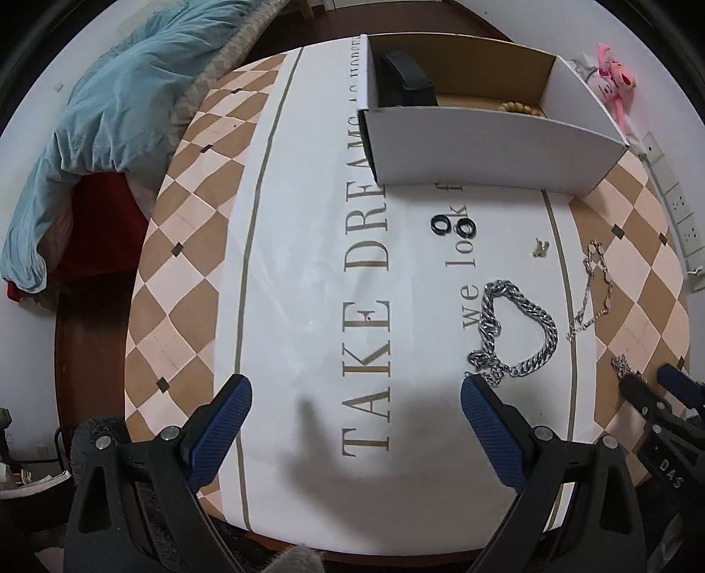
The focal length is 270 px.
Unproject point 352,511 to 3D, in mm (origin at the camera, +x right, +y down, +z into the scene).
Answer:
(-1, 137, 135)

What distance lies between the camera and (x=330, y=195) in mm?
187

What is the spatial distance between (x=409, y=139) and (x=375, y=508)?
0.224 meters

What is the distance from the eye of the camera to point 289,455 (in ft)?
0.495

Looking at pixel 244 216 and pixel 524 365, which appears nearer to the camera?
pixel 524 365

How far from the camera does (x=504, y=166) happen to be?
14.4 cm

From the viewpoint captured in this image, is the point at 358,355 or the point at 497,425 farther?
the point at 358,355

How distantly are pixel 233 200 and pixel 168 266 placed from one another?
0.086 metres

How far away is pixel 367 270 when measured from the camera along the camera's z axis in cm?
16.9

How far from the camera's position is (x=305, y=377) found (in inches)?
6.33

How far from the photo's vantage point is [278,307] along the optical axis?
174mm

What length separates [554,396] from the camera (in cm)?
12.9

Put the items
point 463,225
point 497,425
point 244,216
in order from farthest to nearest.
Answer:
point 244,216
point 463,225
point 497,425

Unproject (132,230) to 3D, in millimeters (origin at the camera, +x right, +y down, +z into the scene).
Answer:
(-420, -130, 373)

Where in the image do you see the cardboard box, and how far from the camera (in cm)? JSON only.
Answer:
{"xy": [494, 141], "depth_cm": 12.2}

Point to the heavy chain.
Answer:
(511, 331)

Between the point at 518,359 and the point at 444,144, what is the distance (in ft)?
0.445

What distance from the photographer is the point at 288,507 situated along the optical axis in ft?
0.466

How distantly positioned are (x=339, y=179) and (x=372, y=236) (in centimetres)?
5.6
